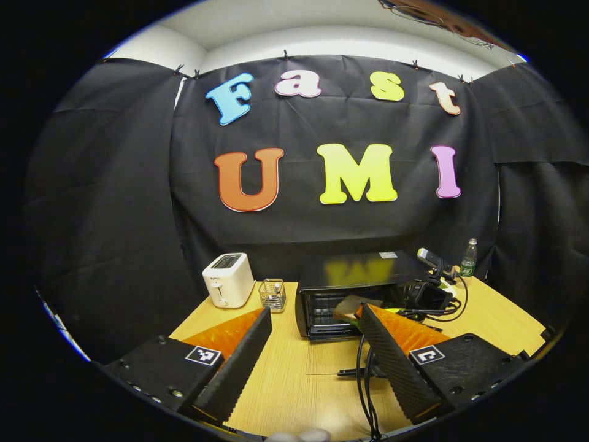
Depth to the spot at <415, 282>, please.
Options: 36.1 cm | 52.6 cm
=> 36.1 cm
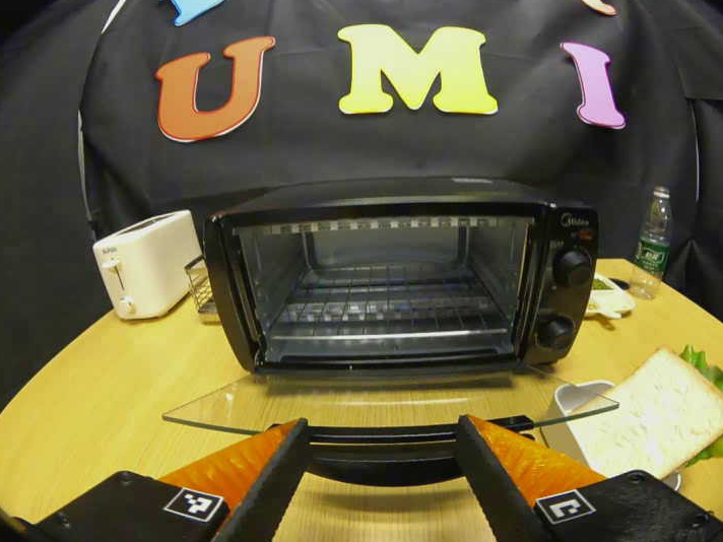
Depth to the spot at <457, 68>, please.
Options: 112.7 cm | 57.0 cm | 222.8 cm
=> 57.0 cm
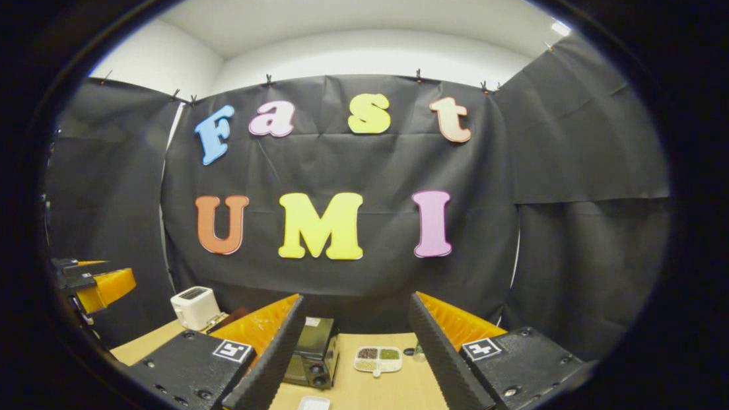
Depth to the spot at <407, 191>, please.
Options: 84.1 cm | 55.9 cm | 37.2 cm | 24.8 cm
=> 84.1 cm
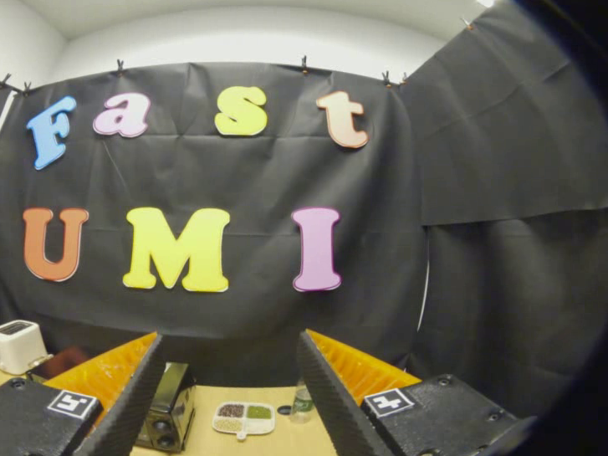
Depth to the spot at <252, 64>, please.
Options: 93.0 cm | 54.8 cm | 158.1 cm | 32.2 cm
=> 93.0 cm
